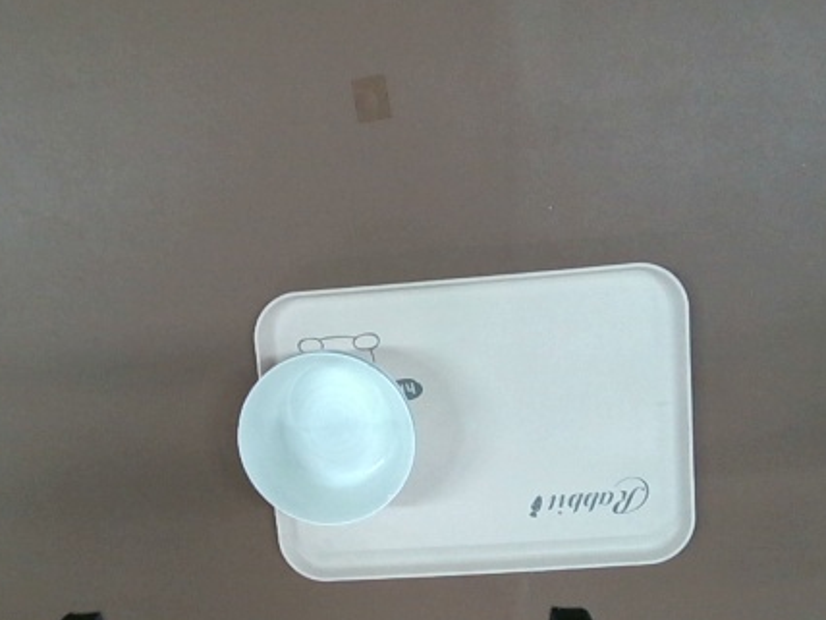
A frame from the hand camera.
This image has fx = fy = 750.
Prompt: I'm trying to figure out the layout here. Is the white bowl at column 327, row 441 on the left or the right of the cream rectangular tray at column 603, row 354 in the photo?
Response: Left

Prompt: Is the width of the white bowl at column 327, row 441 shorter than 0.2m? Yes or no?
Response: Yes

